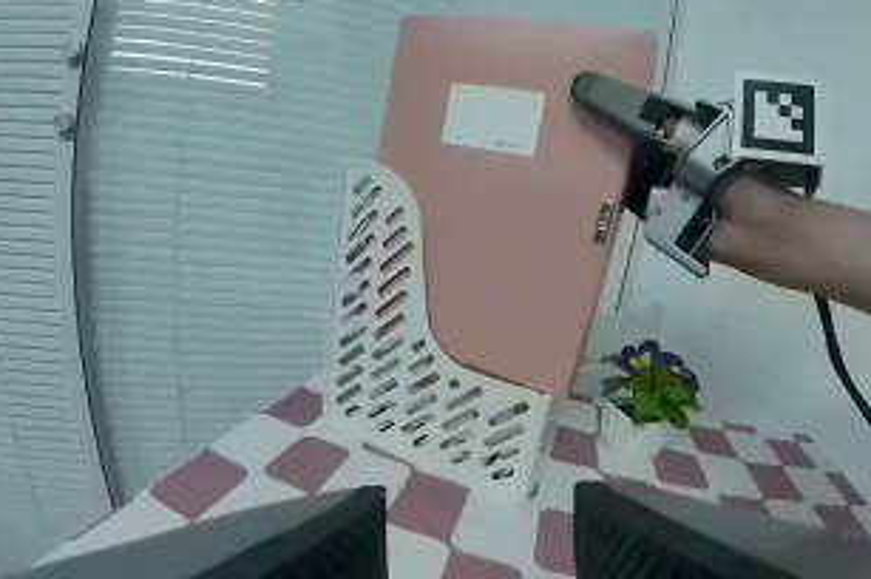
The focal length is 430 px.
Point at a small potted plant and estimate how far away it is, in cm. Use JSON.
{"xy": [653, 387], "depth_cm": 45.9}
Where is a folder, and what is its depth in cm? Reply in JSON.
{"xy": [517, 225], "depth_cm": 36.9}
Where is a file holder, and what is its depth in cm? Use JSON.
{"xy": [401, 353], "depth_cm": 42.9}
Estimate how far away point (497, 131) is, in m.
0.36
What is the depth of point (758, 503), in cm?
43.8
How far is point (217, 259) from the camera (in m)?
0.63
